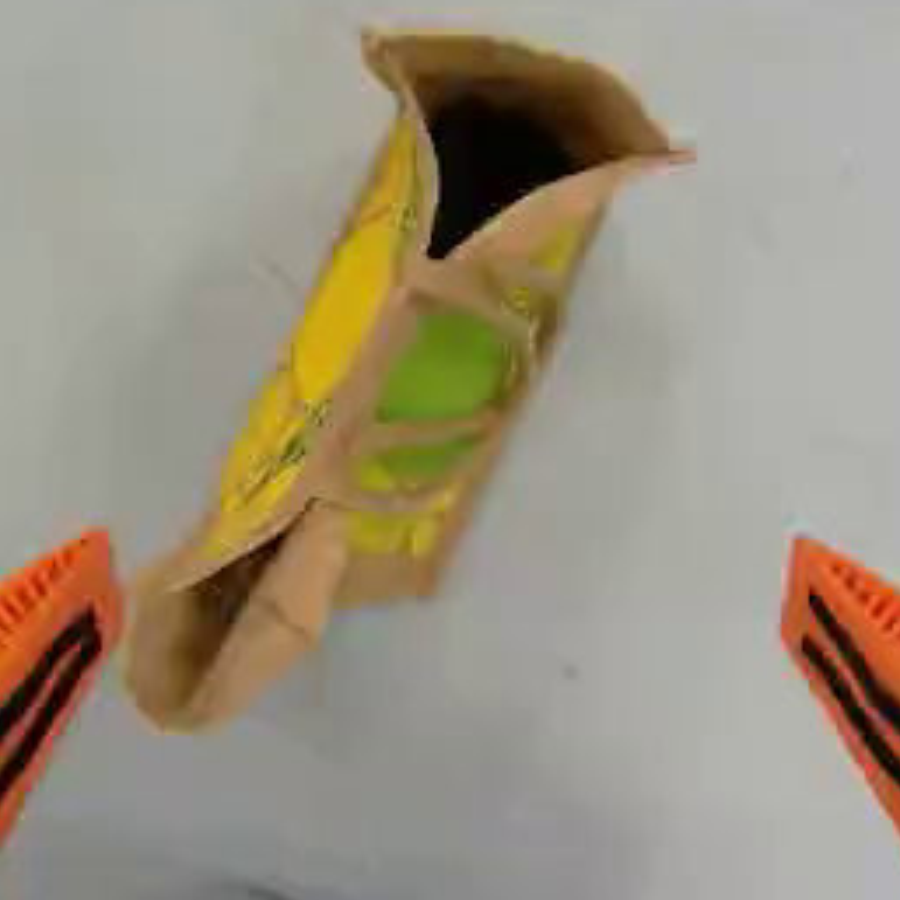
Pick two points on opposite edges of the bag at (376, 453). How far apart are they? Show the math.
Real size: about 40.0 cm
Edge pixels: (287, 668), (543, 54)
Size in pixels = sqrt((543 - 287)^2 + (668 - 54)^2) = 665 px
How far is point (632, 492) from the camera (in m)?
0.80
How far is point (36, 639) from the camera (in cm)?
14.5
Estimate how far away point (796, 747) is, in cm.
79.6
